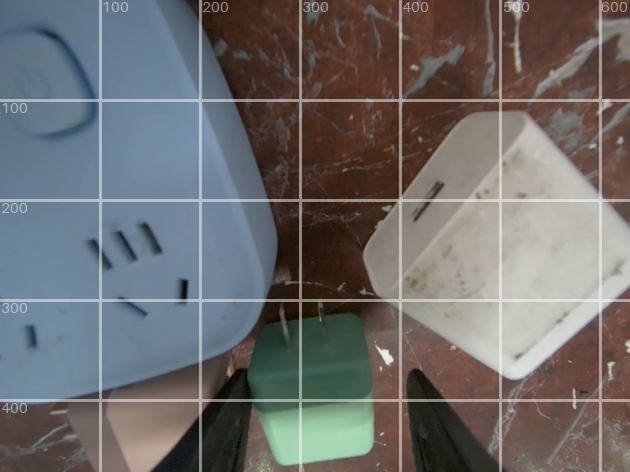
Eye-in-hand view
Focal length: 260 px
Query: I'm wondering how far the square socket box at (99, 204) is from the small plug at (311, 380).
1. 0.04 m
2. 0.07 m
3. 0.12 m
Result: 2. 0.07 m
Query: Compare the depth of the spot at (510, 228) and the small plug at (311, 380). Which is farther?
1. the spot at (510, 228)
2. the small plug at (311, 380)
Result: 2. the small plug at (311, 380)
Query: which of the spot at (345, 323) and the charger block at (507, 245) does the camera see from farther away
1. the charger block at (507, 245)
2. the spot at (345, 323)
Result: 2. the spot at (345, 323)
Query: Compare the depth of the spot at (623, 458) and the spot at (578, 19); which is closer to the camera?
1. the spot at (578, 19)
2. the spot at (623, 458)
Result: 1. the spot at (578, 19)
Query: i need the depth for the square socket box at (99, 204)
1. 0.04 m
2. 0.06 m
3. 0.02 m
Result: 2. 0.06 m
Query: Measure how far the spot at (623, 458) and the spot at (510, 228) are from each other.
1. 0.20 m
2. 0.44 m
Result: 1. 0.20 m
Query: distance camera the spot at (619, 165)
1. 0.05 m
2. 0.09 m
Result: 2. 0.09 m
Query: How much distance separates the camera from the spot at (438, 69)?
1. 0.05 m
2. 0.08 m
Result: 2. 0.08 m
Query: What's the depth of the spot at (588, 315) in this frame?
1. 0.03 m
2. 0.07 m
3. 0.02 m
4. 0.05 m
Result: 2. 0.07 m
